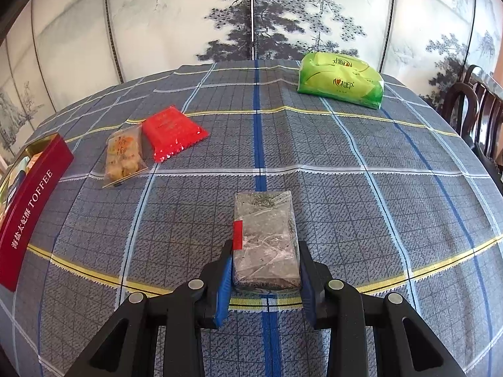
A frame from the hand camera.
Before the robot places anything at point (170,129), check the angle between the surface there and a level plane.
1°
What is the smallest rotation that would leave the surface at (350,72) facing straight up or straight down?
26°
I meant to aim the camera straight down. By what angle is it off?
40°
